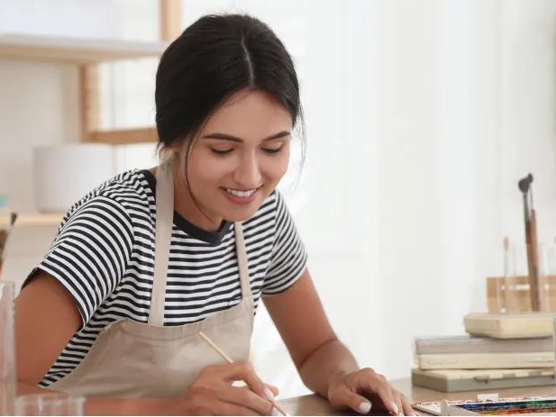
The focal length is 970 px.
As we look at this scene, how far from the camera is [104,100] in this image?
10.3 ft

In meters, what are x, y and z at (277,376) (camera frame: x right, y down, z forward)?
(0.00, 0.61, 3.53)

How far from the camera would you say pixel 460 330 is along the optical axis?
397 centimetres

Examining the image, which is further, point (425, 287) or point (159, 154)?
point (425, 287)

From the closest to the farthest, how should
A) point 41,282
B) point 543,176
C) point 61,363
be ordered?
point 41,282, point 61,363, point 543,176

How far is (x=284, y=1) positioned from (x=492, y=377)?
2300 mm

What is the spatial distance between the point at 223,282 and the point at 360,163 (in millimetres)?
2247

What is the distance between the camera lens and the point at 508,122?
12.5 ft

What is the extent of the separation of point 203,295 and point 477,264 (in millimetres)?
2424

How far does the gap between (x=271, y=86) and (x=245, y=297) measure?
17.1 inches

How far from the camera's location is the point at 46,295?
1.36 m

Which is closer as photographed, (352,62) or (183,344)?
(183,344)

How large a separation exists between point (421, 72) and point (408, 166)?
14.9 inches

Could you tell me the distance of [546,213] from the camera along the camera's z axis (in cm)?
372

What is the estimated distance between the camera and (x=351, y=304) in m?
3.86

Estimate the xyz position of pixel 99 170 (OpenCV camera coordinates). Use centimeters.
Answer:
(-51, -11, 274)

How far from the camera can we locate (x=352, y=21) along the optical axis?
3.88 m

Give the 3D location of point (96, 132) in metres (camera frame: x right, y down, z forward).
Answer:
(-0.56, -0.23, 2.97)

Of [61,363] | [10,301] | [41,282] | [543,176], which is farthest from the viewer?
[543,176]

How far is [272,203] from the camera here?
185 cm

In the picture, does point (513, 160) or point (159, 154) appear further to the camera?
point (513, 160)

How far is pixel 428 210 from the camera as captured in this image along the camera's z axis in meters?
3.93

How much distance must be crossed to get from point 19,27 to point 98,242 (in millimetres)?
1343
